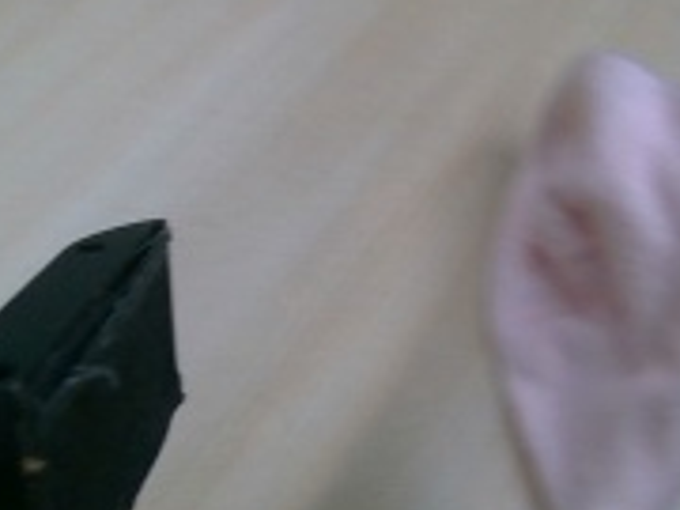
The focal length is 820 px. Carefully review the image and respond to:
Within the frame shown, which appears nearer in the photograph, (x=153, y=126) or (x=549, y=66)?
(x=153, y=126)

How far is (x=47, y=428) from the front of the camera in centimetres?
7.0

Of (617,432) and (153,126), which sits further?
(153,126)

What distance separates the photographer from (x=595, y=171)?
203 mm

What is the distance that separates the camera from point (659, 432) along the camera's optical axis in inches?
6.75

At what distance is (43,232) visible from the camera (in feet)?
0.580

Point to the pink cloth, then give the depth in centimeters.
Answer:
(621, 345), 18.0 centimeters

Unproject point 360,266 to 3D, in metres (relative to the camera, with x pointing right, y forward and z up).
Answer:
(0.005, 0.183, -0.002)

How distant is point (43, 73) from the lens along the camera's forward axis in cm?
19.7

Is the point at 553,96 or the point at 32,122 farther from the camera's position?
the point at 553,96

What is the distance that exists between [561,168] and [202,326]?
9.7 centimetres

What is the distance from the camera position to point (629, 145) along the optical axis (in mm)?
206

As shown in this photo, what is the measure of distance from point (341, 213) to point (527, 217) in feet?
0.148

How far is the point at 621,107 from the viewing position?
21.2 cm

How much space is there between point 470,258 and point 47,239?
0.092m

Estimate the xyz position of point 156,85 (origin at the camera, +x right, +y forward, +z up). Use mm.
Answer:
(-44, 199, 41)

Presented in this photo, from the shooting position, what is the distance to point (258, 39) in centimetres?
21.1

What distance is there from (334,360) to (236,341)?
2.1cm
